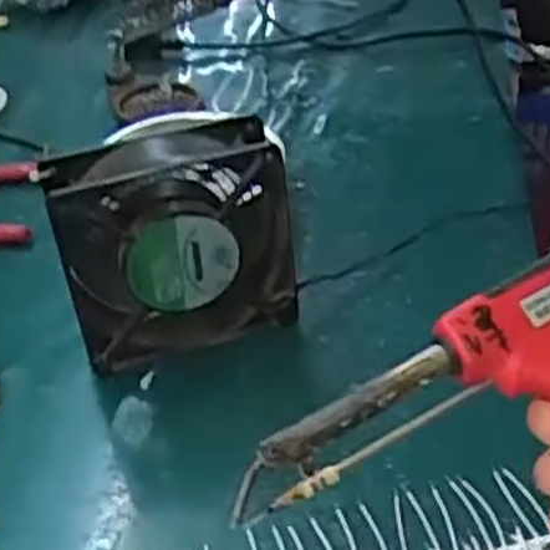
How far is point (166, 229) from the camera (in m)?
0.510
